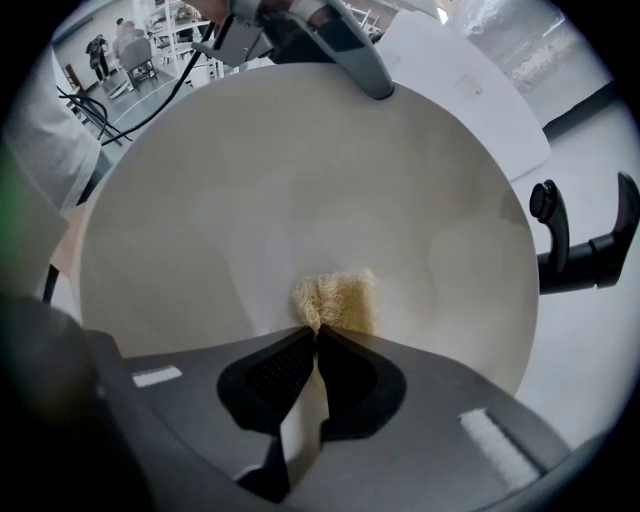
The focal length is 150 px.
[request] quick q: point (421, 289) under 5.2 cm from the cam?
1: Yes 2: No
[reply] 2
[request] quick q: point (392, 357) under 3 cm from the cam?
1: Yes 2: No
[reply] 2
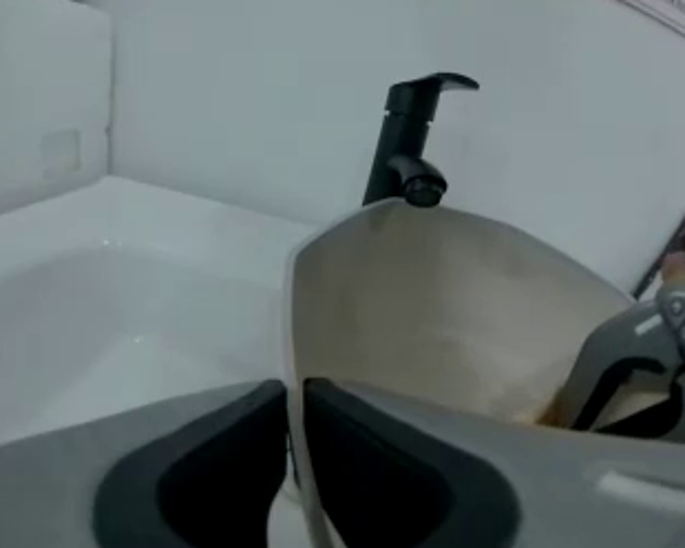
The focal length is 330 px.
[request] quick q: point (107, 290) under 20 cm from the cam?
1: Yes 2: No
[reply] 2
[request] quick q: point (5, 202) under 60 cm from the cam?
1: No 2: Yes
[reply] 2
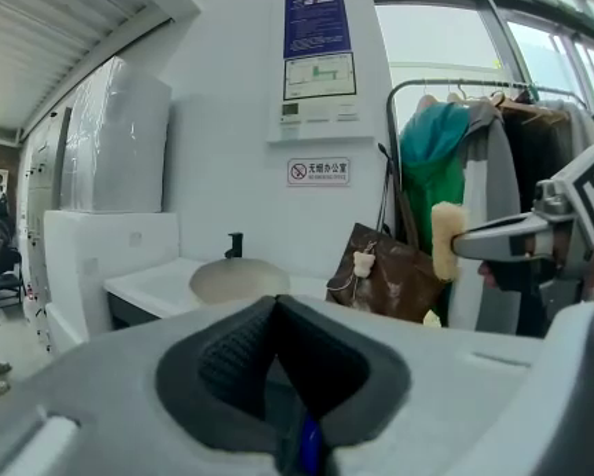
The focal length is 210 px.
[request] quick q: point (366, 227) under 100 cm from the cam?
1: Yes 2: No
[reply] 1
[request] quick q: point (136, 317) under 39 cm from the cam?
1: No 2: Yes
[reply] 1
